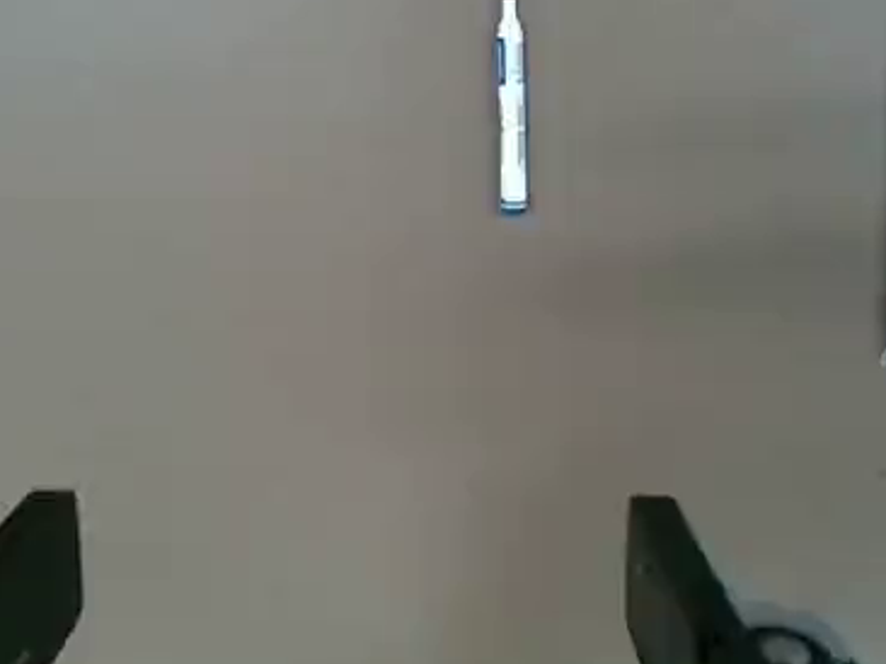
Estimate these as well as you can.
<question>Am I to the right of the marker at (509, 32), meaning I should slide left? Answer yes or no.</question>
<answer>no</answer>
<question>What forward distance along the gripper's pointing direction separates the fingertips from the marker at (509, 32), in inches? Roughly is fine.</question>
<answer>About 17 inches, forward only.</answer>
